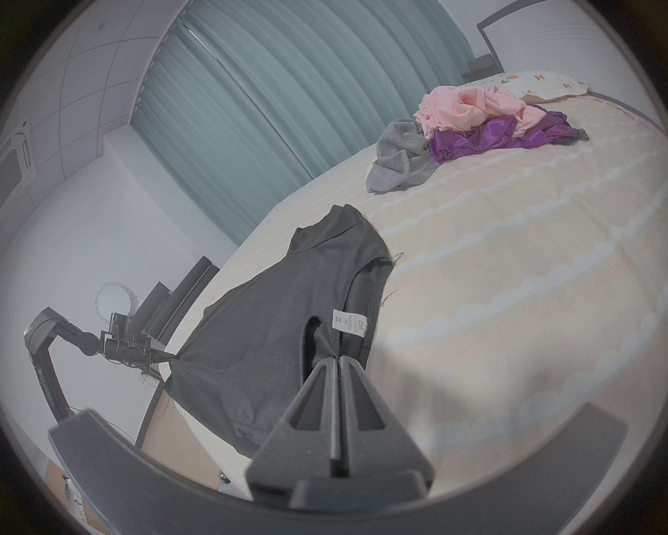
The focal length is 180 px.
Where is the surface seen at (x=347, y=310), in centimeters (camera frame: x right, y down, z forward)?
(1.3, 4.2, 17.2)

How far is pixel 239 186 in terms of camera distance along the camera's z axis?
183.5 centimetres

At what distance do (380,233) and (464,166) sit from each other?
0.668 feet

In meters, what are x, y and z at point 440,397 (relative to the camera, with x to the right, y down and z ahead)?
(0.070, 0.084, 0.091)

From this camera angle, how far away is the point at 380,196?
0.342 metres

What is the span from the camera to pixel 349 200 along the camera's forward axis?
43.2 centimetres

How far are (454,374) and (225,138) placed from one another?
228.7 cm

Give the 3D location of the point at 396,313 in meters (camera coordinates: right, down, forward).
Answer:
(0.058, 0.042, 0.157)

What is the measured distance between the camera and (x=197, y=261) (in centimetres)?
211.2

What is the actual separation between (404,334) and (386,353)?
0.071ft

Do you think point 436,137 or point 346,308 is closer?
point 346,308

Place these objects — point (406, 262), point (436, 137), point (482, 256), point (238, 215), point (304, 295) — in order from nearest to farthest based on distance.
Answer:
point (482, 256)
point (406, 262)
point (304, 295)
point (436, 137)
point (238, 215)

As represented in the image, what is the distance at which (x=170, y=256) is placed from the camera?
1828 millimetres

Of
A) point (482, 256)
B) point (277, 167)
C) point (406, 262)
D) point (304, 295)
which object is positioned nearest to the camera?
point (482, 256)

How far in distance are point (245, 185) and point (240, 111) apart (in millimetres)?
795

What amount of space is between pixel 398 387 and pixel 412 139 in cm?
39.0

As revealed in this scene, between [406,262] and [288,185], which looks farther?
[288,185]

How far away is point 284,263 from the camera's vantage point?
356mm

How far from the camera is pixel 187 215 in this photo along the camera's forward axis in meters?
2.018

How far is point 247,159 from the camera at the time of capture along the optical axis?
5.184 feet

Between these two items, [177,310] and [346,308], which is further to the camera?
[177,310]

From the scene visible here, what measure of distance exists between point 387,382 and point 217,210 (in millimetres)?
2763

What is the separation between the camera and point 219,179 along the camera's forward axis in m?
1.808
